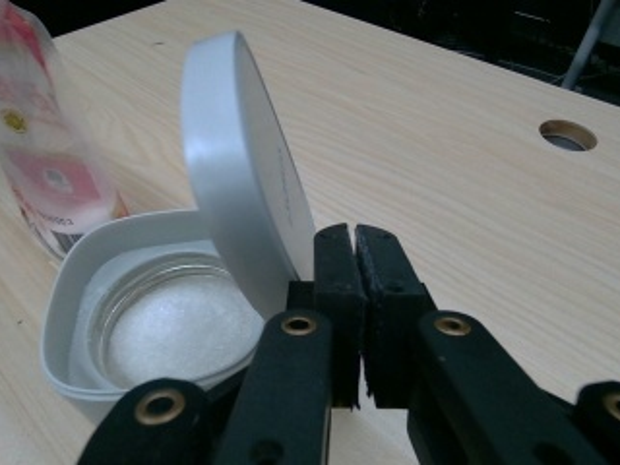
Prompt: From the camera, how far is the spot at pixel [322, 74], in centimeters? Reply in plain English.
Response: The z-distance from the camera to the spot at pixel [322, 74] is 45.5cm.

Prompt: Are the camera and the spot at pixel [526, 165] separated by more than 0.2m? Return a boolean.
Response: True

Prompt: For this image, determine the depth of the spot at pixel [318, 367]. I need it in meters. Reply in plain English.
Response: The spot at pixel [318, 367] lies at roughly 0.062m from the camera.

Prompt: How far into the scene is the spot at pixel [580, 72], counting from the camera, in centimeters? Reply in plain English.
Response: The estimated depth of the spot at pixel [580, 72] from the camera is 141.0cm.

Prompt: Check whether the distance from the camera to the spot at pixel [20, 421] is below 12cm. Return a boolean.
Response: False

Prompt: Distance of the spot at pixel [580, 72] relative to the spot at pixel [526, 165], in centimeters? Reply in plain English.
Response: Measured in 3D, the distance from the spot at pixel [526, 165] to the spot at pixel [580, 72] is 137.9cm.

